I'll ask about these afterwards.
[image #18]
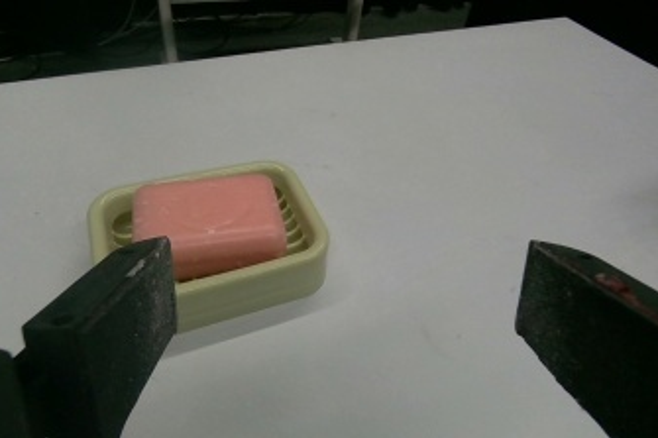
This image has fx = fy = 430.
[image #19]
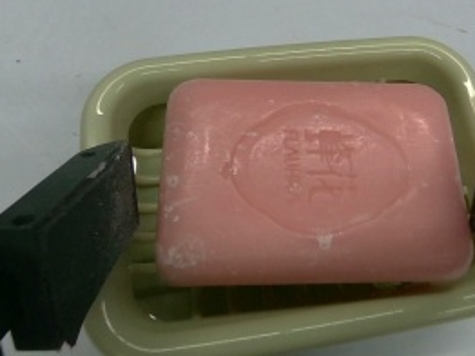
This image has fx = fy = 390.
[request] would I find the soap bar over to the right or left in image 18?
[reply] left
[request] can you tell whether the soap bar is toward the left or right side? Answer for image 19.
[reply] right
